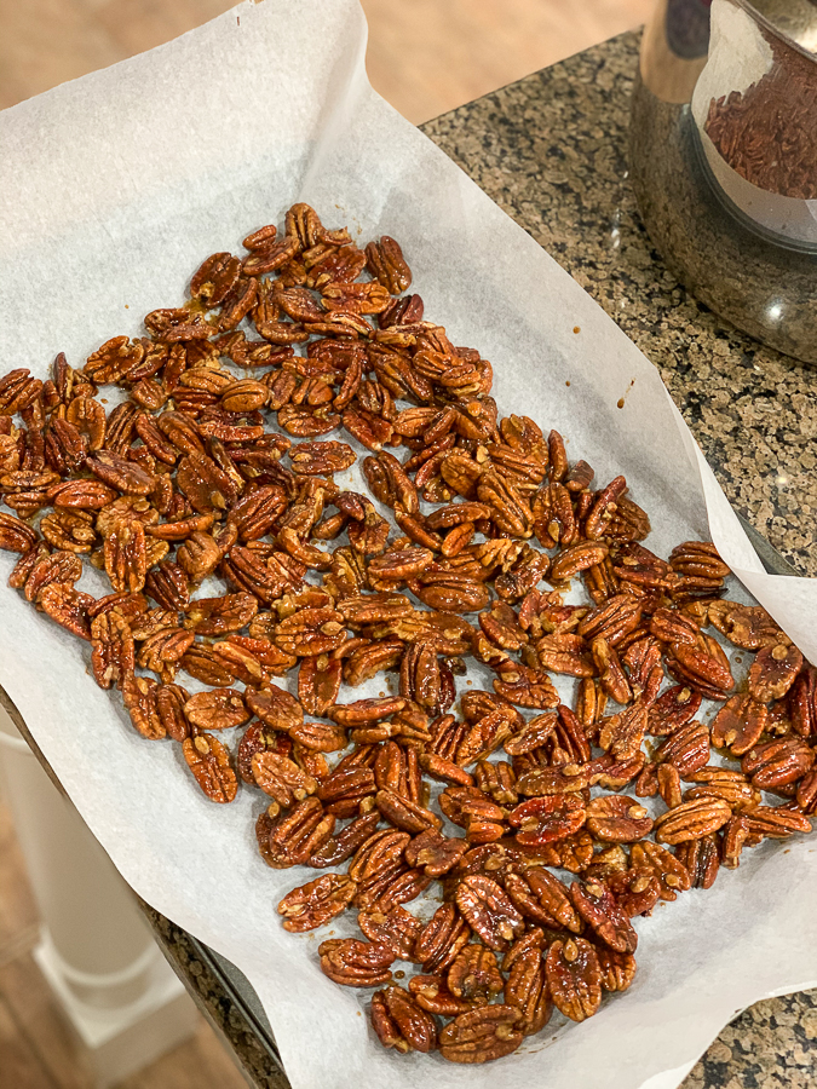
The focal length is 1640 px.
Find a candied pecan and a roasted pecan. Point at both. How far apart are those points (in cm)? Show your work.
Candied pecan: at (529, 991), depth: about 57.5 cm
Roasted pecan: at (574, 978), depth: about 57.8 cm
Gap across the image: about 1.7 cm
Depth gap = 57.8 - 57.5 = 0.3 cm
Total distance = sqrt(gap across the image^2 + depth gap^2) = sqrt(1.7^2 + 0.3^2) = 1.7 cm
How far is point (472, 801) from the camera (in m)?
0.611
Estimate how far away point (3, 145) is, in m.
0.710
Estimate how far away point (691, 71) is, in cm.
67.8
